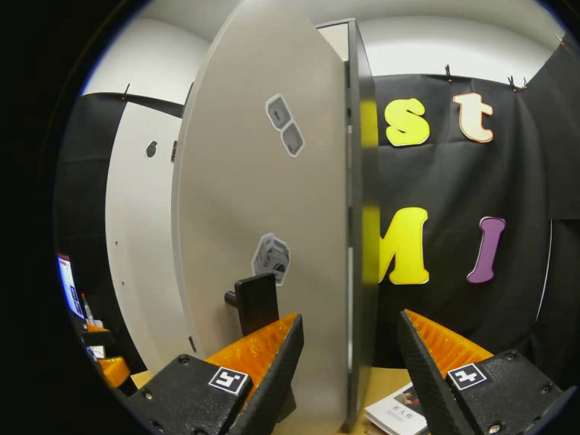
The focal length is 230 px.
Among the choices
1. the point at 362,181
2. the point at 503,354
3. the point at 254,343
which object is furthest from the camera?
the point at 362,181

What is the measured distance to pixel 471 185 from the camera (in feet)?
2.341

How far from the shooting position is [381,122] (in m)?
0.936

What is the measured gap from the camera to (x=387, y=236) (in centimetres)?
88.0

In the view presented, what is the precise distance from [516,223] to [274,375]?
3.493 feet

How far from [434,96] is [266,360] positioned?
4.082 ft

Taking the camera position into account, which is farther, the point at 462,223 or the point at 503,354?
the point at 462,223

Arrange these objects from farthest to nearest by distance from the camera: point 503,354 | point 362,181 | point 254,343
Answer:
point 362,181, point 254,343, point 503,354

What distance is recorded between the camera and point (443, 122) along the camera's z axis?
0.778 meters

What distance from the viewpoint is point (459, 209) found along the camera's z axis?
0.739m

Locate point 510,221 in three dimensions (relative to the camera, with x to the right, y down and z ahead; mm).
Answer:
(889, -9, 608)

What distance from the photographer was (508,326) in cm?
53.2

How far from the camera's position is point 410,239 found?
2.731 feet

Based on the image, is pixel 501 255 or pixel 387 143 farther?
pixel 387 143

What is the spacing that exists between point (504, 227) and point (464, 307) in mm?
439

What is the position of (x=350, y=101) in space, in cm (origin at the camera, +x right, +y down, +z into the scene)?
(9.3, -24.0, 35.1)

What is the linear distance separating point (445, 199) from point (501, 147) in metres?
0.436

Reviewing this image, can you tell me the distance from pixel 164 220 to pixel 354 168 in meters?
0.545

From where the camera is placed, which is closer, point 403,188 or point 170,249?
point 170,249

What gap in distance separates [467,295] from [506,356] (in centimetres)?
94.8

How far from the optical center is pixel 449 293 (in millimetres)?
729

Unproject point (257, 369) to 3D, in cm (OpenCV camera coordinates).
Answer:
(-2.1, 7.8, 8.3)

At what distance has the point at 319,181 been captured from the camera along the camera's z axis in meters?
0.278
